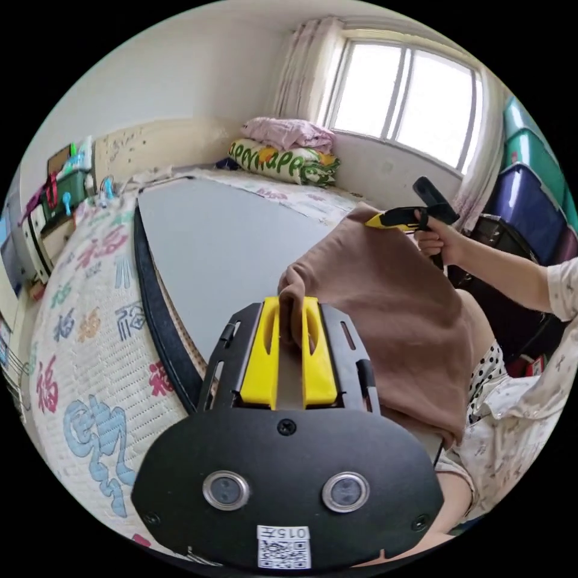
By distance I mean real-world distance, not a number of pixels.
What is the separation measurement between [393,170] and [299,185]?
93.1cm

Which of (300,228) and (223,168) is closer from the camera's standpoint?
(300,228)

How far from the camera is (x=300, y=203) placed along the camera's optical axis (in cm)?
80.4

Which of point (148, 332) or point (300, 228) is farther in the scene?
point (300, 228)

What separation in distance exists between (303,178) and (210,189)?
0.898m

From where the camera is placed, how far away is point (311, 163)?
1.244 m

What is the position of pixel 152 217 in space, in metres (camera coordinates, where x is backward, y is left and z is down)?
(-0.488, 0.540, -0.307)

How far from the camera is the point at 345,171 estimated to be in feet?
4.844

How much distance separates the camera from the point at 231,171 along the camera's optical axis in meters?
1.494

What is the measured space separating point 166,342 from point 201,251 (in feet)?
0.787

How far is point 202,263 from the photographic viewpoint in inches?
13.45

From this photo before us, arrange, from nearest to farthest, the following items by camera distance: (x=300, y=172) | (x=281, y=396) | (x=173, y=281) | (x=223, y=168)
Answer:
(x=281, y=396) < (x=173, y=281) < (x=300, y=172) < (x=223, y=168)

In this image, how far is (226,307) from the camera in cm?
27.5

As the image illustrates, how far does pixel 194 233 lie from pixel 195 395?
427 mm

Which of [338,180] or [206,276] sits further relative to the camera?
[338,180]

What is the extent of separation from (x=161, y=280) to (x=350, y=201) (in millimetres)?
1421

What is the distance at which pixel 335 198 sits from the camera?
112.1 cm

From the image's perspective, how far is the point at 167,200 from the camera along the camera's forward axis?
639 mm

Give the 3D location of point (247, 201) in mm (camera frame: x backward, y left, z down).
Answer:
(-657, 187, -405)

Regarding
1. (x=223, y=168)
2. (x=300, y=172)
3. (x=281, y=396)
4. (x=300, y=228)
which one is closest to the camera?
(x=281, y=396)

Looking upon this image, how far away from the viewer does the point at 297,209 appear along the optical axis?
716 mm

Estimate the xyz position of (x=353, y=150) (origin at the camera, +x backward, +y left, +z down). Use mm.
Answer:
(-1283, -648, -1491)

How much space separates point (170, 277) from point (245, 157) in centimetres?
182.3
